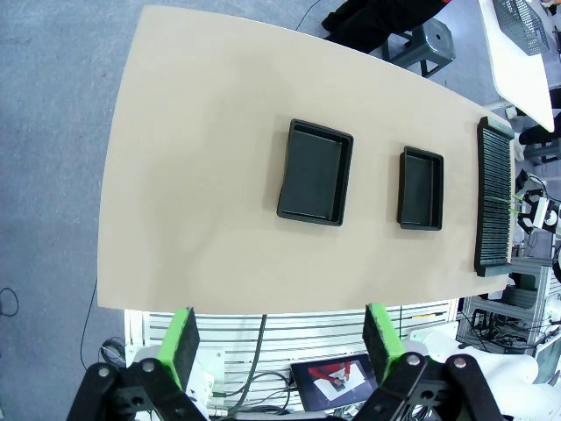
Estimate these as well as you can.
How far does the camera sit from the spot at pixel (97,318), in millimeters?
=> approximately 1249 mm
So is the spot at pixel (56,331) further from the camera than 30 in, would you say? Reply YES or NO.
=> YES
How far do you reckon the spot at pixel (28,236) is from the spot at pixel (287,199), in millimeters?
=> approximately 1292 mm
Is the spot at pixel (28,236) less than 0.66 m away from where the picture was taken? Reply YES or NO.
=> NO
